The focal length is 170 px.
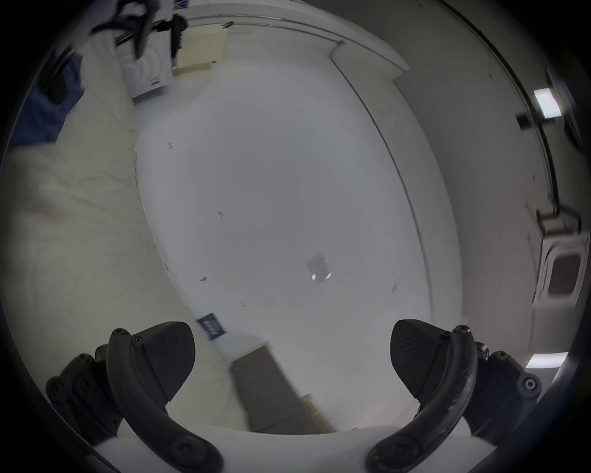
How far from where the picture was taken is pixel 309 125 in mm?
1431

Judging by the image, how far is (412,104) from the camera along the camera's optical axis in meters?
2.528

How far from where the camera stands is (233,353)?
1.026 meters

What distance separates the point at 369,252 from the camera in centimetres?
162.5

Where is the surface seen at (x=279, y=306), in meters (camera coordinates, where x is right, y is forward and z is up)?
(-0.119, 1.219, -0.508)

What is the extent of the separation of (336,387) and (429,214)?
2827 mm

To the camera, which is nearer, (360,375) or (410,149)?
(360,375)

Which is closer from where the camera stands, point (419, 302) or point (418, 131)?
point (419, 302)

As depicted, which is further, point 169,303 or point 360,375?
point 360,375

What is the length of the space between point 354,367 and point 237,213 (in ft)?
6.267

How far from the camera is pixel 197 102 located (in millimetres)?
1013

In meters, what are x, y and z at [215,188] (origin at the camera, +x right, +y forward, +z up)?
(-0.544, 1.079, 0.331)

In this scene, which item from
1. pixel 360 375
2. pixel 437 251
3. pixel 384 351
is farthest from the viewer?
pixel 437 251

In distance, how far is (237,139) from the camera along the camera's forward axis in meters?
1.155

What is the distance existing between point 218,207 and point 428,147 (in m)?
4.147

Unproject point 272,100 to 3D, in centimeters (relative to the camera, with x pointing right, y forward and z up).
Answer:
(-21.3, 129.6, 126.8)

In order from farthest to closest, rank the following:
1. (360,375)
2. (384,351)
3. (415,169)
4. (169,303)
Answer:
(415,169) > (384,351) > (360,375) > (169,303)

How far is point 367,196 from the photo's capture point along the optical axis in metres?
1.668

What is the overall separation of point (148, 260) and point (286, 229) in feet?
3.002

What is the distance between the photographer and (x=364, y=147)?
5.712 feet

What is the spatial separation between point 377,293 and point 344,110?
2119 millimetres

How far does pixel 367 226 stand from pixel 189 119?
1.856 meters

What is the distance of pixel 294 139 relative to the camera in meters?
1.354
